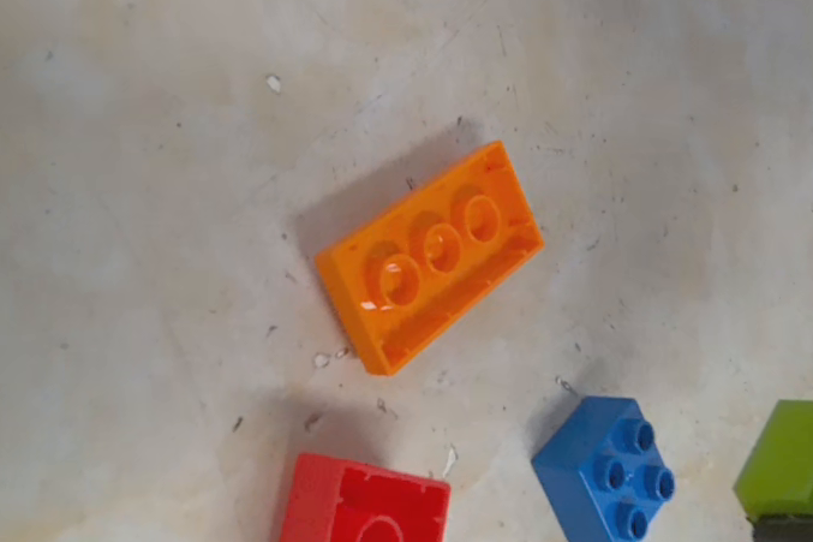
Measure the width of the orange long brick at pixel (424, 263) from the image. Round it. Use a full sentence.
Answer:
To fit around the orange long brick at pixel (424, 263), the fingers should spread 3 centimetres.
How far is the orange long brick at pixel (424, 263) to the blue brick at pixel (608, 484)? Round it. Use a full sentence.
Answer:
The vector from the orange long brick at pixel (424, 263) to the blue brick at pixel (608, 484) has a length of 8 centimetres.
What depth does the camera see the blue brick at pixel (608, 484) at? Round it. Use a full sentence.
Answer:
The range from the camera to the blue brick at pixel (608, 484) is 22 centimetres.
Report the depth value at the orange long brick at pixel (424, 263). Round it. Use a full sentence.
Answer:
From where the picture was taken, the orange long brick at pixel (424, 263) is about 20 centimetres away.
